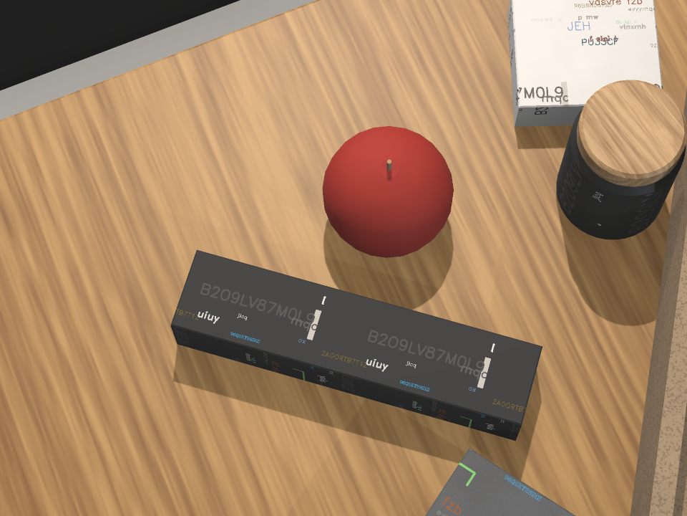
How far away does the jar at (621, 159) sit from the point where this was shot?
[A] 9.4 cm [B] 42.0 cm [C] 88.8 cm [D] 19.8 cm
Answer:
C
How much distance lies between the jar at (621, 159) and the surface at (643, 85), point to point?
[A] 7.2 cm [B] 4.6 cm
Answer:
B
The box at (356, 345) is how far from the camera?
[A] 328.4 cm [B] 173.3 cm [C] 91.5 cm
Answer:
C
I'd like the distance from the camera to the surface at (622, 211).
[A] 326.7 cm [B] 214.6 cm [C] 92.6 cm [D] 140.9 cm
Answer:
C
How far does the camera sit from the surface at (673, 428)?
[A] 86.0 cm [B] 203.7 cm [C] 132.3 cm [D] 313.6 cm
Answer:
A
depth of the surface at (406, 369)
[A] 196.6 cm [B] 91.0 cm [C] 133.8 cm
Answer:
B
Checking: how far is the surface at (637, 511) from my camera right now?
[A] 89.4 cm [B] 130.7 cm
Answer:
A
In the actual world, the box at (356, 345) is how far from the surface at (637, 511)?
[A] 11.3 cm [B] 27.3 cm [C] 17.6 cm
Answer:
C
